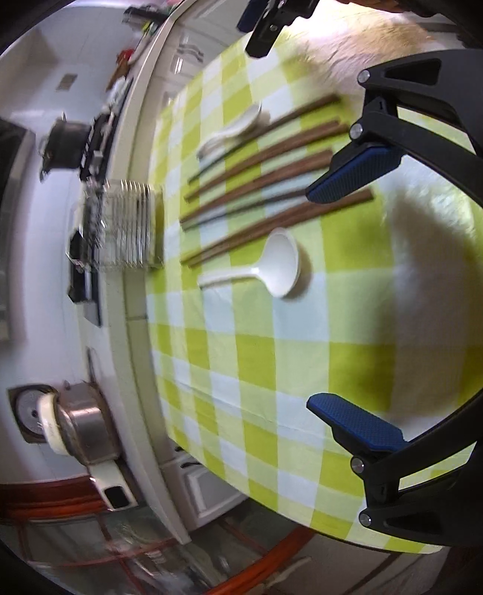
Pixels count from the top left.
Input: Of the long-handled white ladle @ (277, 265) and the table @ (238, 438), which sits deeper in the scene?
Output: the table
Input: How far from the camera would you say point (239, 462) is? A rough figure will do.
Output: around 28 centimeters
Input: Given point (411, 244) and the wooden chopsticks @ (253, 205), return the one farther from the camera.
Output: the wooden chopsticks @ (253, 205)
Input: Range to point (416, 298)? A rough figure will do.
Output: around 13 centimeters
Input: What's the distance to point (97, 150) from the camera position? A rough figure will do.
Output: around 51 centimeters
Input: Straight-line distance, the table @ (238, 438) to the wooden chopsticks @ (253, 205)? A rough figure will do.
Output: around 29 centimeters
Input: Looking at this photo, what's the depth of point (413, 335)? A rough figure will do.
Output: around 13 centimeters
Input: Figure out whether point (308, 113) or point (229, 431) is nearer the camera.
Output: point (308, 113)
